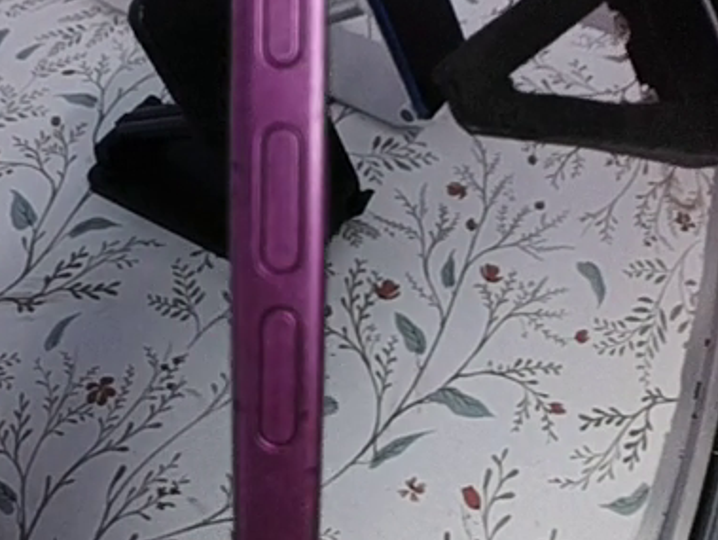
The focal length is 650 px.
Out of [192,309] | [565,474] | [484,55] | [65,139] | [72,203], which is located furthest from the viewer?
[65,139]

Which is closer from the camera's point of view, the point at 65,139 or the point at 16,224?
the point at 16,224

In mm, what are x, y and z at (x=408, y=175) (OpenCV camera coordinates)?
(28, -53, 363)

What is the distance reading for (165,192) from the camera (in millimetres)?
329

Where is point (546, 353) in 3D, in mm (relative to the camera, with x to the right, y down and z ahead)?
(92, 40, 306)

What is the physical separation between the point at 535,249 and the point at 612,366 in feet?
0.250

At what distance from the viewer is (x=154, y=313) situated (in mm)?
293

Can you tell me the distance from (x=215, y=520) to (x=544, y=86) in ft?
1.147

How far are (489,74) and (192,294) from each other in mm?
208

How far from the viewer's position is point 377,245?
0.331m

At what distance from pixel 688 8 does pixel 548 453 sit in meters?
0.198

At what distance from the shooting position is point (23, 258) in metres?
0.302

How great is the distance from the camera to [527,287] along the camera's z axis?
0.327m

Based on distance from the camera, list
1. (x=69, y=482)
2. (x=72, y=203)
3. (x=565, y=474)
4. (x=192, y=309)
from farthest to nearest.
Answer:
(x=72, y=203), (x=192, y=309), (x=565, y=474), (x=69, y=482)

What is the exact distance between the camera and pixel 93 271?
0.994 feet

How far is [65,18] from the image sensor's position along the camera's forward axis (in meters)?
0.428

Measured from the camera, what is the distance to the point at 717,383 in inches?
12.10

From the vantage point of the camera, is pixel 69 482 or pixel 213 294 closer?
pixel 69 482

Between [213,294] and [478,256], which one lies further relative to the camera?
[478,256]

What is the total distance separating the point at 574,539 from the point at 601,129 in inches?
7.51

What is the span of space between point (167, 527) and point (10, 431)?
3.33 inches

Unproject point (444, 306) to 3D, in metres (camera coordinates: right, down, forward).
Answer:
(0.042, 0.017, 0.315)

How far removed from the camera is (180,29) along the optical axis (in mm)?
232
